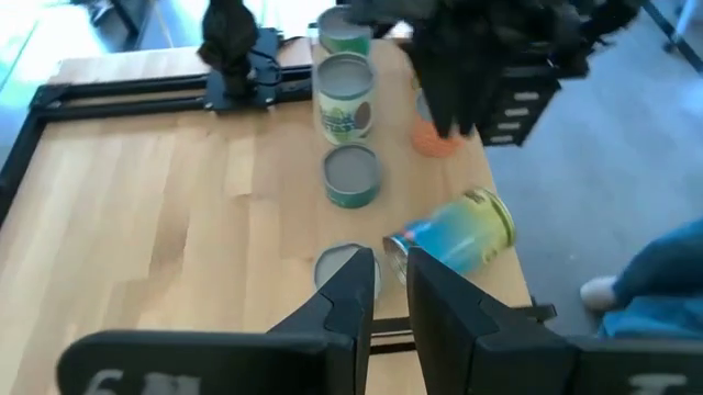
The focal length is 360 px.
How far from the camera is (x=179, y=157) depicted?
0.610 m

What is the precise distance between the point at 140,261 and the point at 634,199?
1.631m

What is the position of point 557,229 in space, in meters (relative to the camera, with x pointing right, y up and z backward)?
(0.748, -0.107, -1.302)

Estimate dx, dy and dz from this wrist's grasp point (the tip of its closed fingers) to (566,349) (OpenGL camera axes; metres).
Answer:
(0.012, 0.003, 0.072)

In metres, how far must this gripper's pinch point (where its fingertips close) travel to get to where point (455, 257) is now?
0.206

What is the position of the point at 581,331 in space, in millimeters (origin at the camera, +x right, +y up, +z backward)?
(728, -420, -1128)

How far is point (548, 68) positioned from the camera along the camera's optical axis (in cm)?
64.3

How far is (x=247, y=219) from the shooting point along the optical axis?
54.7cm

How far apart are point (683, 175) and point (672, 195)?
0.418 ft

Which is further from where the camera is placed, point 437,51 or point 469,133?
point 469,133

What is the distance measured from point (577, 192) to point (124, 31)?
2.499 m

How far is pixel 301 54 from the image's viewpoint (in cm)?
72.5

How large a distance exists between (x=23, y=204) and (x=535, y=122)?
3.063ft

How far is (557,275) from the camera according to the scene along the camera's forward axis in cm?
121.7

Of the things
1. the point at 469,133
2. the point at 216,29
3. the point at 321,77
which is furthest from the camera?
the point at 216,29

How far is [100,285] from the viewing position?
49.8 cm

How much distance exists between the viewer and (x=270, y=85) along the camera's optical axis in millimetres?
651

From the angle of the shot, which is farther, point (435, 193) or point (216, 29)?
point (216, 29)

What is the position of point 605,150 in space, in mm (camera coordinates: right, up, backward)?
(1054, 210, -1477)

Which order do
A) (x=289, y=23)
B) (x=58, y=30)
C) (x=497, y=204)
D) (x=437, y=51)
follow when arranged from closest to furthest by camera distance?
(x=437, y=51) → (x=497, y=204) → (x=289, y=23) → (x=58, y=30)

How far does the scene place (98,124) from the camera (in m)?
0.653

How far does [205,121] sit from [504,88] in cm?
54.9

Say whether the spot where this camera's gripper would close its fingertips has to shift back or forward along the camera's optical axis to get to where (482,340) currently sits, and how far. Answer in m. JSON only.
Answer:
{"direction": "back", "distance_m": 0.053}

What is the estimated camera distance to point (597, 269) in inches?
48.21

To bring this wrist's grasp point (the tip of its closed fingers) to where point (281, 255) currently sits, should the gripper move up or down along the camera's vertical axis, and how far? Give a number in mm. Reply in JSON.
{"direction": "down", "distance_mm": 60}

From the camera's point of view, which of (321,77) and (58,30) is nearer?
(321,77)

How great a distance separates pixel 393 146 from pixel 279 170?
0.239 metres
